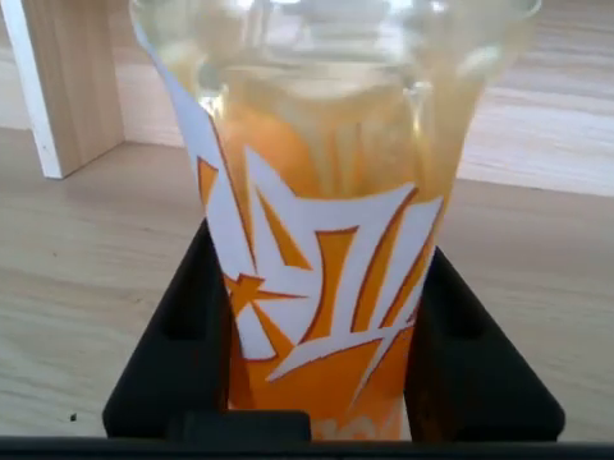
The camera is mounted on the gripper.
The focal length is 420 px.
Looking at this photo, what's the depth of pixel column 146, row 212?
approximately 29.0 centimetres
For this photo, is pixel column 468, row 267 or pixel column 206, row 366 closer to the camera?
pixel column 206, row 366
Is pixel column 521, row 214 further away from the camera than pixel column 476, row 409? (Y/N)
Y
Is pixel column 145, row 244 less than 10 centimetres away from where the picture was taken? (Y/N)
N
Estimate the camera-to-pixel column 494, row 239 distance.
approximately 29.1 centimetres
